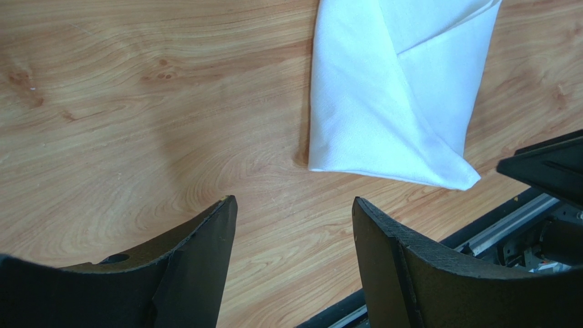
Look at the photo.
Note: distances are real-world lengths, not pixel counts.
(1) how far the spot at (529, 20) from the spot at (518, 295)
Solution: Approximately 51.0 centimetres.
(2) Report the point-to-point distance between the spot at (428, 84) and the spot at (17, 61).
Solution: Approximately 37.4 centimetres.
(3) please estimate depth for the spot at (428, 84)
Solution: Approximately 34.3 centimetres.
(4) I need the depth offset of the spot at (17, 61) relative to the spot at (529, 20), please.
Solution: Approximately -20.2 centimetres.
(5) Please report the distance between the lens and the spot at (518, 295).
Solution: Approximately 4.3 centimetres.
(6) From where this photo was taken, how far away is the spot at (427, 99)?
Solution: Approximately 34.5 centimetres.
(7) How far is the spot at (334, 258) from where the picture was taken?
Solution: Approximately 31.8 centimetres.
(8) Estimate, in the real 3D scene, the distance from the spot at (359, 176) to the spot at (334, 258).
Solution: Approximately 9.3 centimetres.
